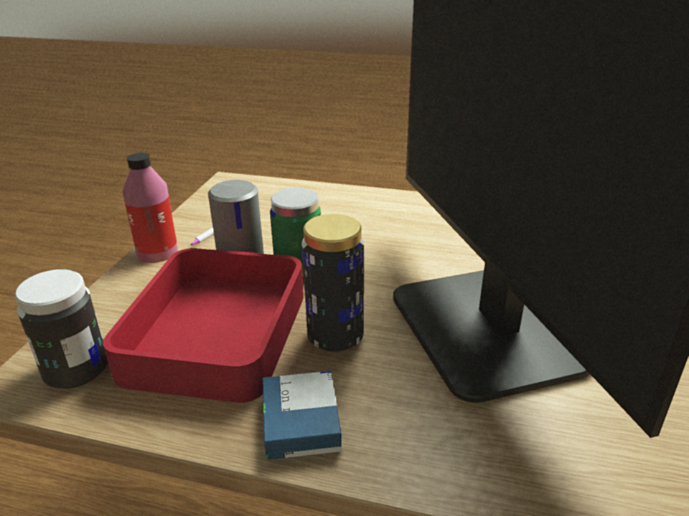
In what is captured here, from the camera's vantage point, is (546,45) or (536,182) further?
(536,182)

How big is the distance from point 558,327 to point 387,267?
1.060ft

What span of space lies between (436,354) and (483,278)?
114 mm

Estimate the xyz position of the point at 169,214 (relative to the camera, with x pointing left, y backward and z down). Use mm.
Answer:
(250, -856, -62)

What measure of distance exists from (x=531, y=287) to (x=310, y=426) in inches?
10.09

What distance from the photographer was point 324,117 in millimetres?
3601

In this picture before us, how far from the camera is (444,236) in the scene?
925 mm

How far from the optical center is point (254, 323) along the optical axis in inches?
29.06

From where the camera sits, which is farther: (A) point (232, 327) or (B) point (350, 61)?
(B) point (350, 61)

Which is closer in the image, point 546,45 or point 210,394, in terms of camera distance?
point 546,45

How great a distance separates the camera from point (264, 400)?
0.595 metres

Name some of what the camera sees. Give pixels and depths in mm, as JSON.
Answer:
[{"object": "bottle", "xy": [148, 211], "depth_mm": 826}, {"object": "monitor", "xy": [555, 195], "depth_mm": 534}]

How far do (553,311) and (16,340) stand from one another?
175.1 centimetres

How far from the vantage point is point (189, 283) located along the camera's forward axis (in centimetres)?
81.6

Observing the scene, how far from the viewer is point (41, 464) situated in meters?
1.428

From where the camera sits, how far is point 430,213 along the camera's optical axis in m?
0.989

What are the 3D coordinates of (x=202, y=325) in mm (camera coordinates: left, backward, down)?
(175, -736, 83)

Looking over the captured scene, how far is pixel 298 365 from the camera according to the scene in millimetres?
676
